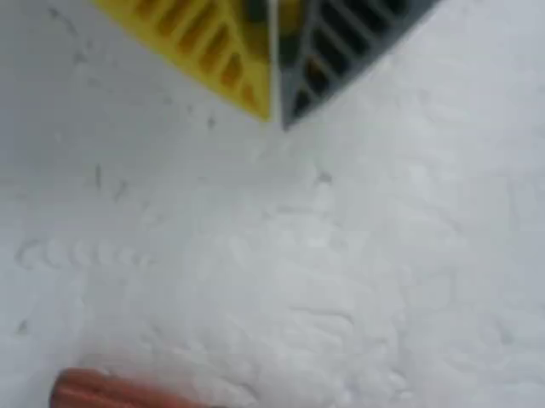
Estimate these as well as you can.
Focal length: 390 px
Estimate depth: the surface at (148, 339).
14.9 cm.
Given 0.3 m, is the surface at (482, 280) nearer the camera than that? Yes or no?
Yes.
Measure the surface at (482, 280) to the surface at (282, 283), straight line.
7.7 cm.
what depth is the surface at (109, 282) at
15.5 cm.
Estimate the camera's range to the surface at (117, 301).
15.3 cm.
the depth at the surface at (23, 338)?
15.1 cm.
